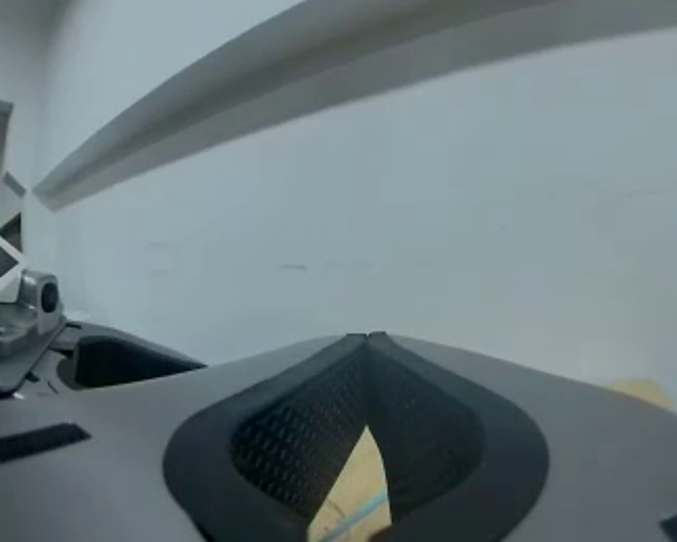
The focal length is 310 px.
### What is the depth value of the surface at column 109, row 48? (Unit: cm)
85.6

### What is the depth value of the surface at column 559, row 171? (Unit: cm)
41.2

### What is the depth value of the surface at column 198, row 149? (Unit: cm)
84.8

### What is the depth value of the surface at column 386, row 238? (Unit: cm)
59.9

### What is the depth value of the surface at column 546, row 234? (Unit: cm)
44.7

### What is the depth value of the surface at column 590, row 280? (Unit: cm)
42.5

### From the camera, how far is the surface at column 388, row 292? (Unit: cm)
62.3

